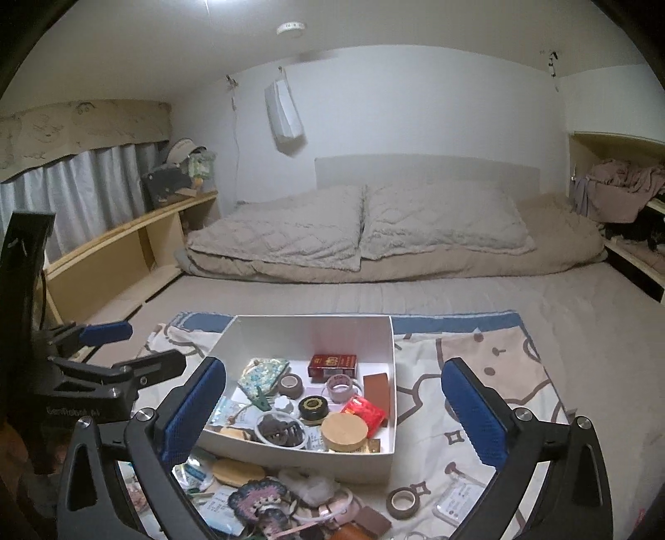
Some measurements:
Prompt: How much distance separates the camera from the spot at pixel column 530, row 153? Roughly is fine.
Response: Depth: 34 inches.

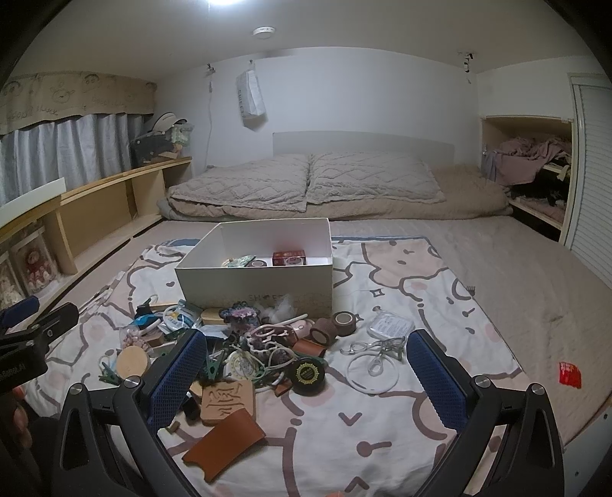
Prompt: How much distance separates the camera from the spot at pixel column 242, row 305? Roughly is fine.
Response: Depth: 15 inches.

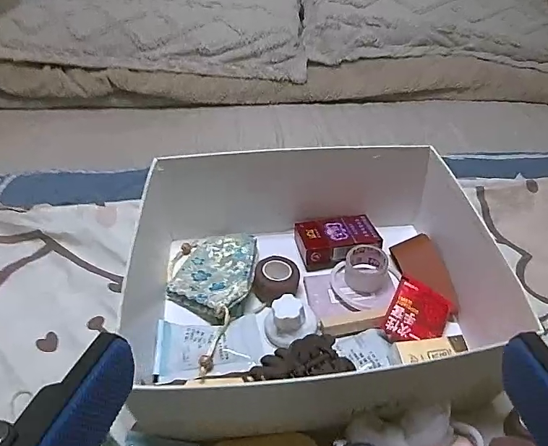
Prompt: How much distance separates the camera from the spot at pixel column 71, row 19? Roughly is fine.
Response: Depth: 30 inches.

